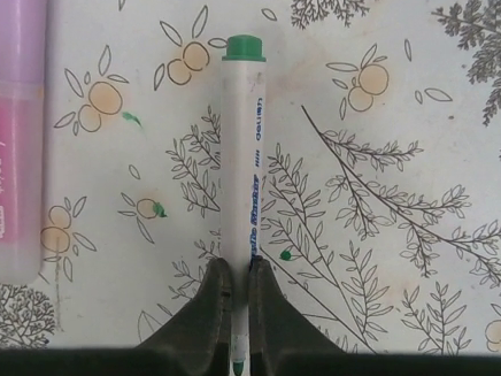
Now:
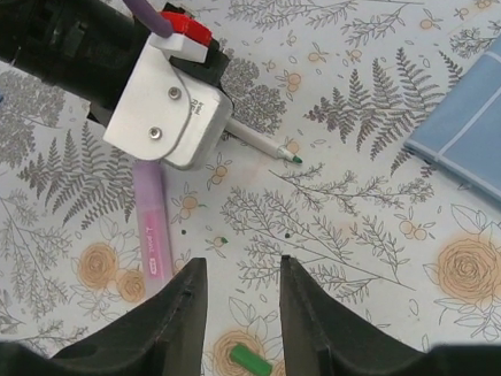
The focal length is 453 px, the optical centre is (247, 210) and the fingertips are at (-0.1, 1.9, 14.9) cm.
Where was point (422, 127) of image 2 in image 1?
out of view
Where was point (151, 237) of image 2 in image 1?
out of view
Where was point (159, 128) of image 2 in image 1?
out of view
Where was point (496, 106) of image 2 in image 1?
out of view
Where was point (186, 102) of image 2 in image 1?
out of view
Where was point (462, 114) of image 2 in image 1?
out of view
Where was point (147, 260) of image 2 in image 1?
out of view
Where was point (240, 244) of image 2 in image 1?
[188, 231]
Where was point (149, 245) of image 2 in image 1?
out of view
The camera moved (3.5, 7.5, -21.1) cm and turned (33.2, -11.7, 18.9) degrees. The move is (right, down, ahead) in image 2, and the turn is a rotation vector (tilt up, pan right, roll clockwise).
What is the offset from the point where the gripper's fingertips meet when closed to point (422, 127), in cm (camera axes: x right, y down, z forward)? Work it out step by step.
Same point in image 1: out of view, so can't triangulate
Estimated depth ≈ 31.8 cm
Right of the camera = (x - centre x) · depth / focal length = (422 - 247) · 31.8 / 453 = 12.3 cm
Down from the camera = (y - centre y) · depth / focal length = (127 - 210) · 31.8 / 453 = -5.8 cm
Offset = (right, down, depth) - fingertips = (12.3, -5.8, 31.8) - (-0.1, 1.9, 14.9) = (12.4, -7.7, 16.9) cm
Between the fingers? no
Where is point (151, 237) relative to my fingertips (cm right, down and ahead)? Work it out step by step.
Same point in image 1: out of view, so can't triangulate
Estimated depth ≈ 35.3 cm
Right of the camera = (x - centre x) · depth / focal length = (151 - 247) · 35.3 / 453 = -7.5 cm
Down from the camera = (y - centre y) · depth / focal length = (237 - 210) · 35.3 / 453 = 2.1 cm
Offset = (right, down, depth) - fingertips = (-7.5, 2.1, 35.3) - (-0.1, 1.9, 14.9) = (-7.4, 0.2, 20.4) cm
Between the fingers? no
